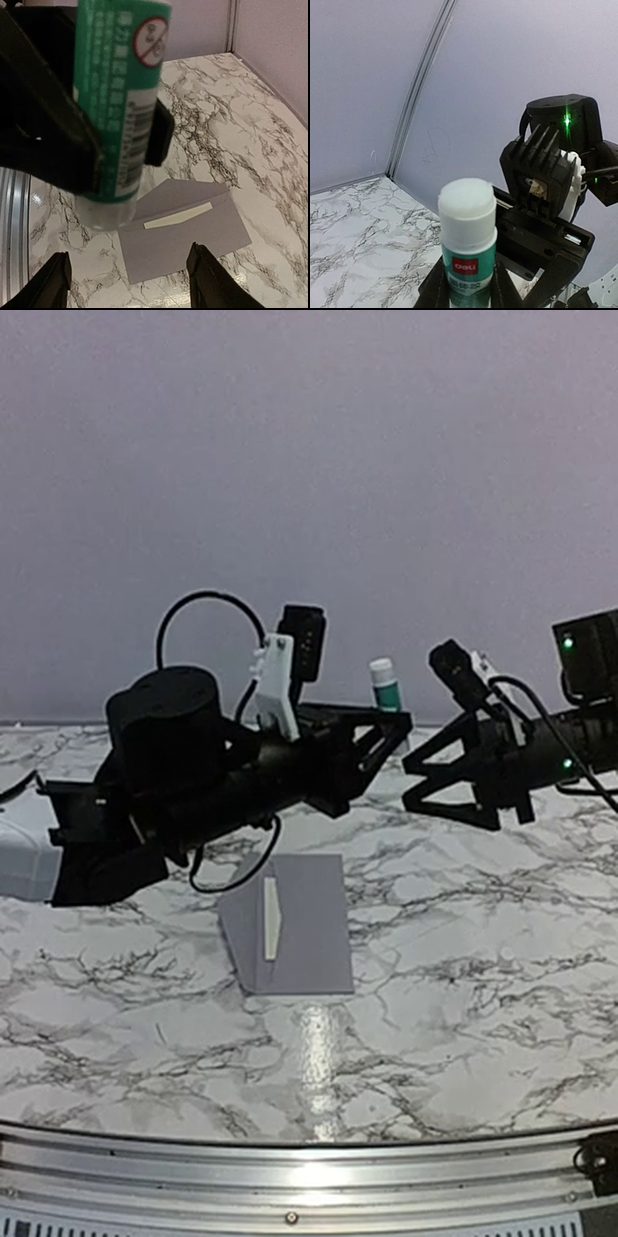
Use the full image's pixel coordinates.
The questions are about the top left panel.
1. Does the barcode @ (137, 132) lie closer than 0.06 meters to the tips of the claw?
No
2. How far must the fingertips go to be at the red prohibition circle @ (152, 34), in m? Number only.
0.09
